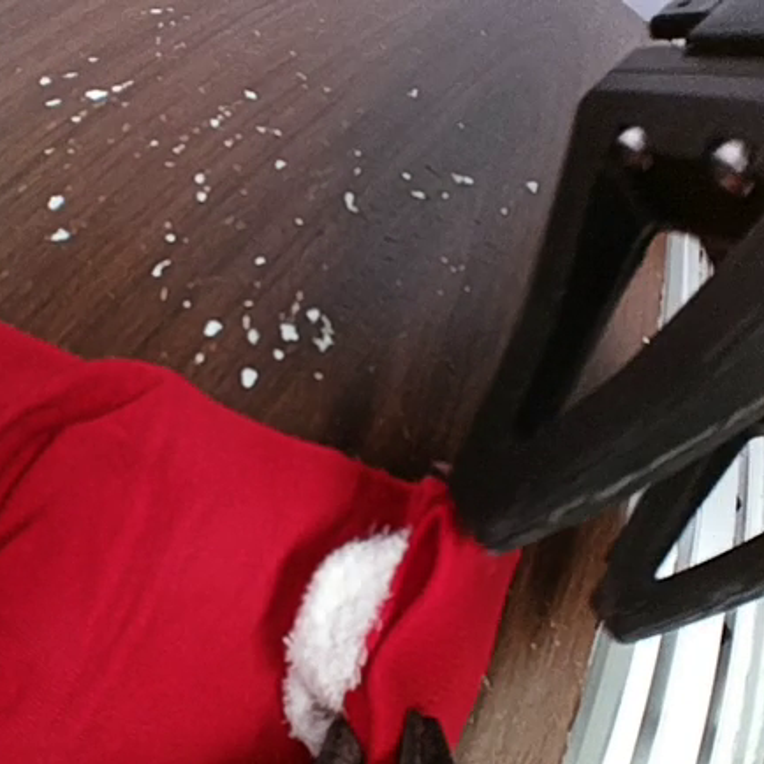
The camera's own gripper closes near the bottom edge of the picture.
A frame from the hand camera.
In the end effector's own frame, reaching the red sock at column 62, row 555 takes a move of 5 cm left, 3 cm up and 1 cm forward.
